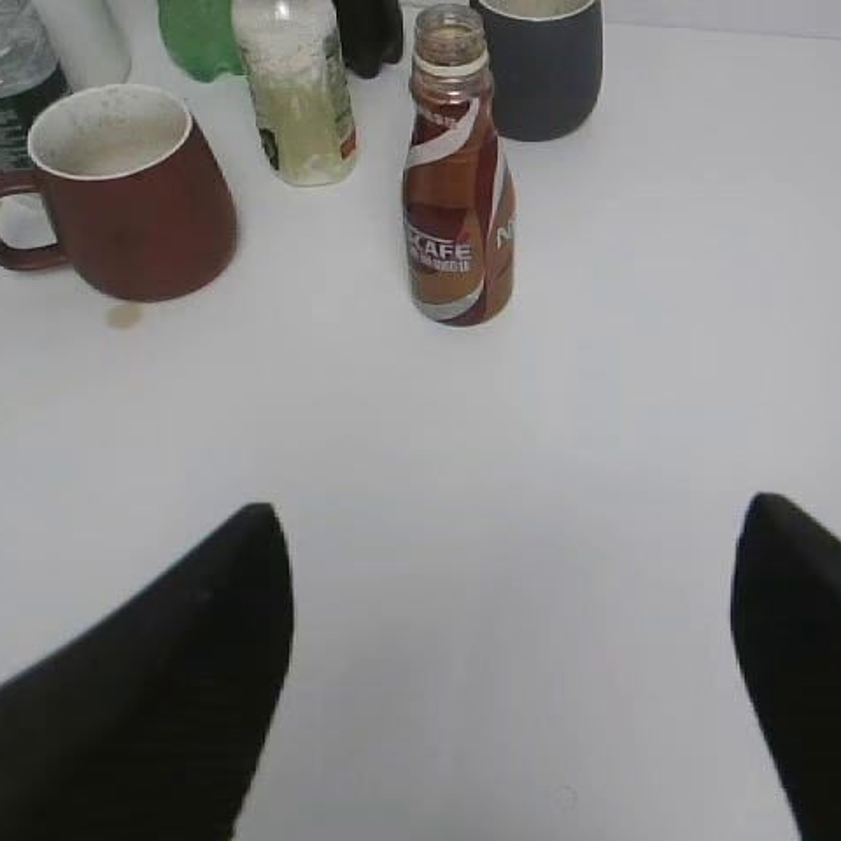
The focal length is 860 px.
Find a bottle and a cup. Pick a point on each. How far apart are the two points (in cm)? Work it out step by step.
Bottle: at (458, 191), depth ~ 38.6 cm
Cup: at (127, 176), depth ~ 39.6 cm
Difference in the image plane ~ 15.2 cm
Depth difference = 39.6 - 38.6 = 1.0 cm
Total distance = sqrt(difference in the image plane**2 + depth difference**2) = sqrt(15.2**2 + 1.0**2) = 15.2 cm
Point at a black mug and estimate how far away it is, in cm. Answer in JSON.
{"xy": [544, 42], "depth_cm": 49.5}
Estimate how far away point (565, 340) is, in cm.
44.4
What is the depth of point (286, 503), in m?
0.38
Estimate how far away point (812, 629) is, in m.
0.10
